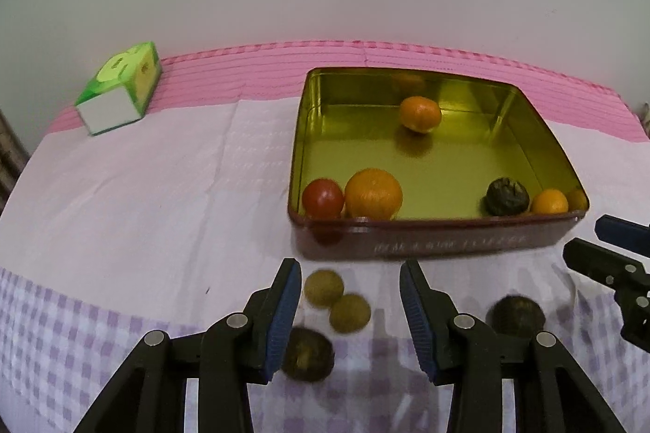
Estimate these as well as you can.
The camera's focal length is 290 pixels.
Q: If you packed items into a bag while scanning the picture left to right, would the red tomato at 323,198 go in after the dark fruit at 507,196?
A: no
Q: To push the gold tin tray at 445,224 off the farther of the photo's left and right edges, which side of it do I poke, left or right?
A: right
